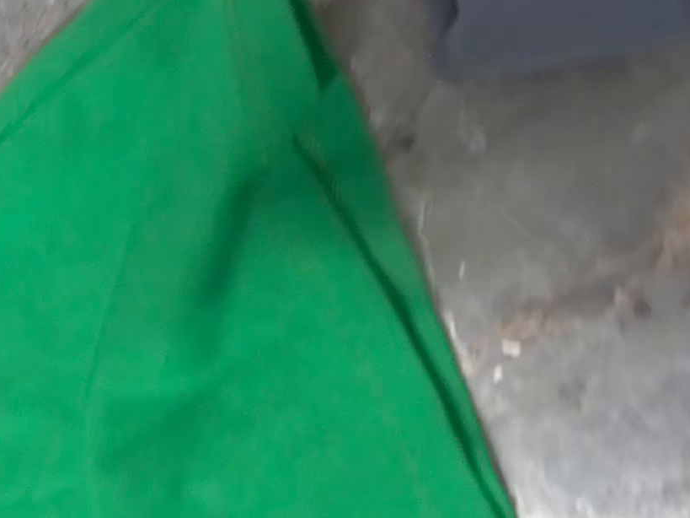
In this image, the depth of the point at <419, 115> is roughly 14 centimeters.
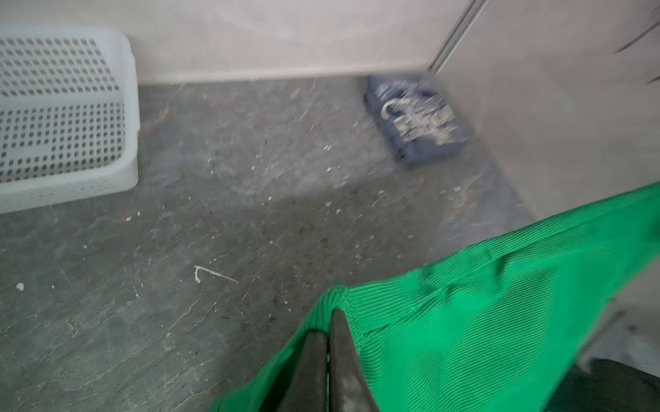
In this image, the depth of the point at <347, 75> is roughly 68 centimeters.
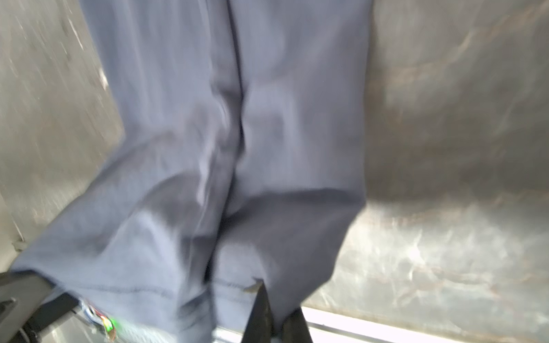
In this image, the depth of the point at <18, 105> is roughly 31 centimeters.
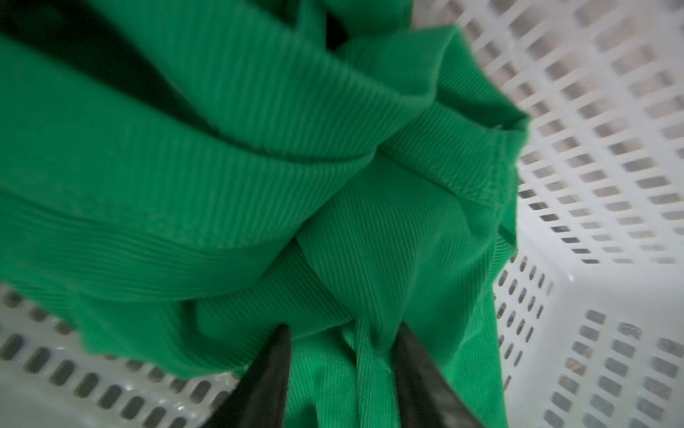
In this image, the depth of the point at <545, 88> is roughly 10 centimeters.
